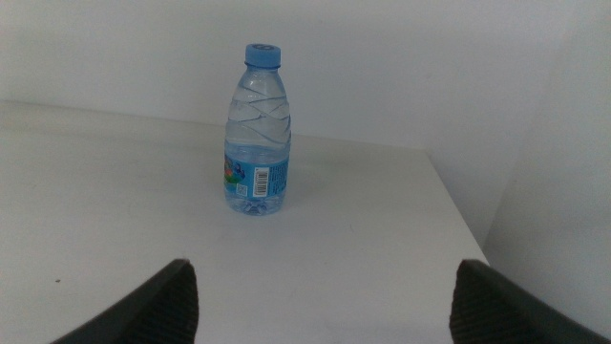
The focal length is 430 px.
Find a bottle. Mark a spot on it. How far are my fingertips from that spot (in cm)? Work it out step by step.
Where the fingertips would meet: pixel (325, 290), depth ≈ 11.9 cm
Bottle: pixel (258, 128), depth ≈ 41.5 cm
Forward = object depth - fingertip depth = 41.5 - 11.9 = 29.6 cm
Right of the fingertips ≈ -4.7 cm
Down from the fingertips ≈ -7.6 cm
Distance = sqrt(forward^2 + right^2 + down^2) = sqrt(29.6^2 + (-4.7)^2 + (-7.6)^2) = 30.9 cm
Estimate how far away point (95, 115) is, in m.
0.641
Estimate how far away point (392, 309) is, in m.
0.353
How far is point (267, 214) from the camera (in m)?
0.459
